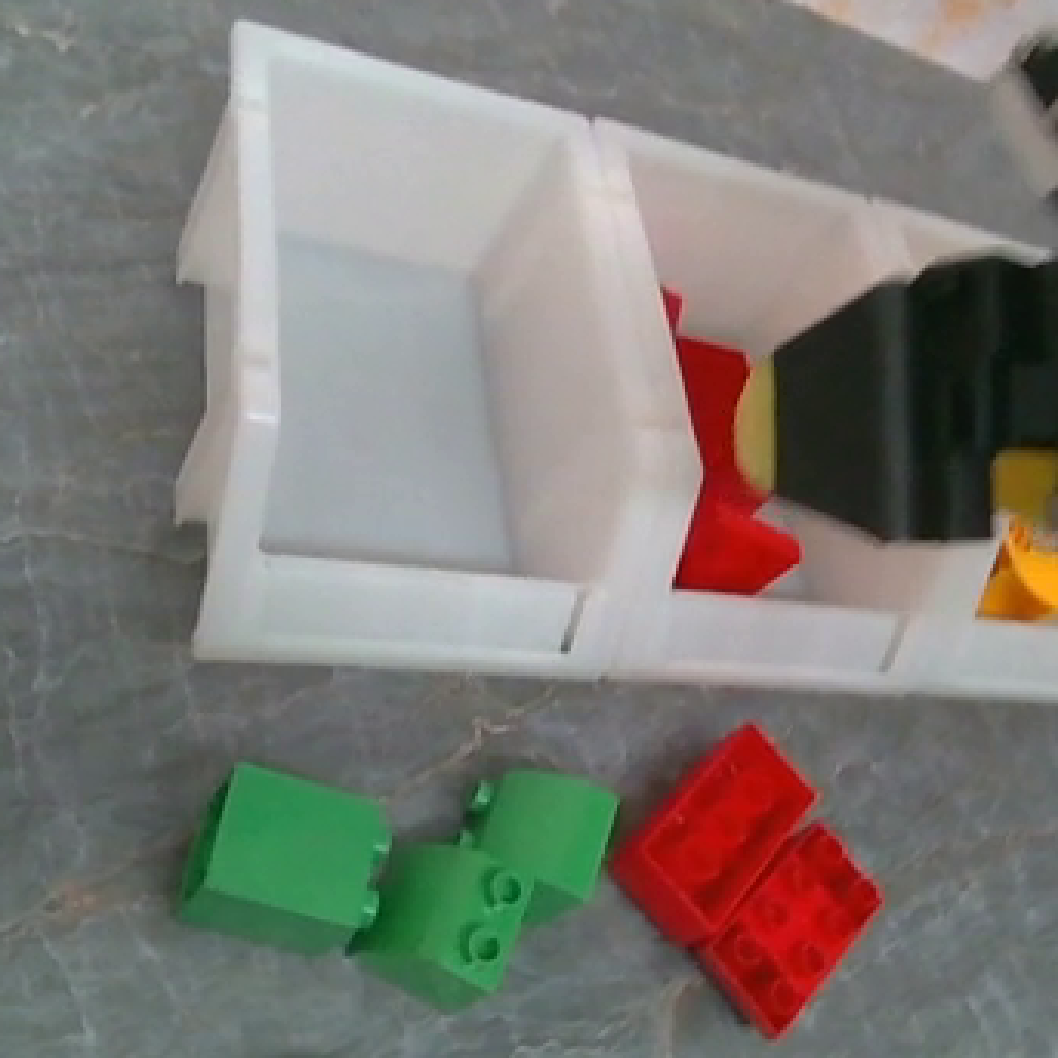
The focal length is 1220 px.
If the square green brick at [544, 825] stays put, which way does the studs-up green brick at [291, 852] go to reach it, right or left? right
Is the studs-up green brick at [291, 852] narrow enough to fit between the fingers when they open to 20 millimeters? no
